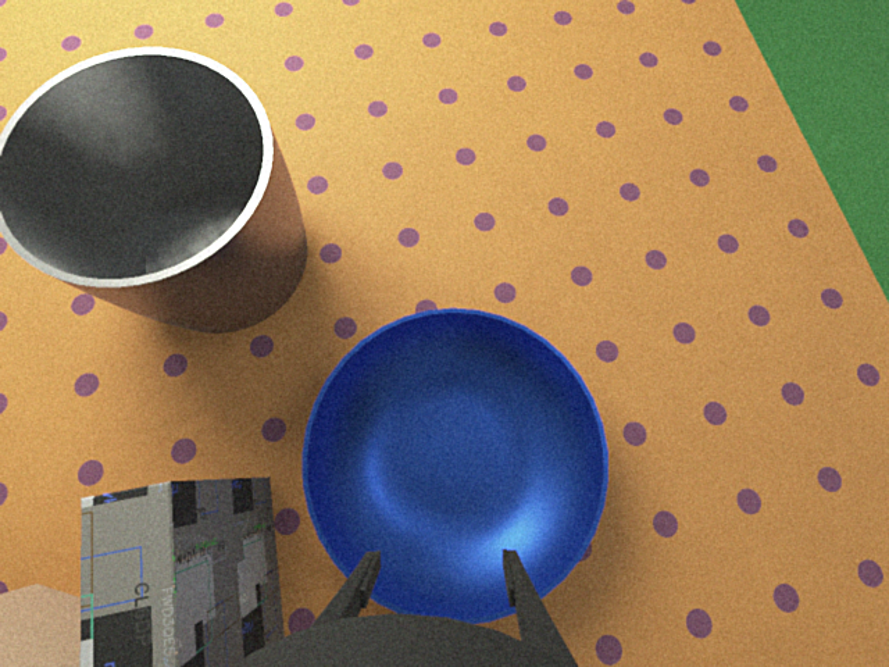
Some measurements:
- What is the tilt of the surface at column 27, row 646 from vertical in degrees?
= 0
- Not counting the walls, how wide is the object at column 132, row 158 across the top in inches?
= 5.2
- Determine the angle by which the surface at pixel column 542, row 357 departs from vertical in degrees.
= 30
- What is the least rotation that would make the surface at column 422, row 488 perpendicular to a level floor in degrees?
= 90
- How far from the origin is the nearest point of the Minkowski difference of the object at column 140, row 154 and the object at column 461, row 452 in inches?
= 2.5
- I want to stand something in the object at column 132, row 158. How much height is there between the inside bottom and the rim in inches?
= 4.4
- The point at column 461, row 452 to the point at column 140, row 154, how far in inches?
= 11.3
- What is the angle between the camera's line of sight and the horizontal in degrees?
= 74
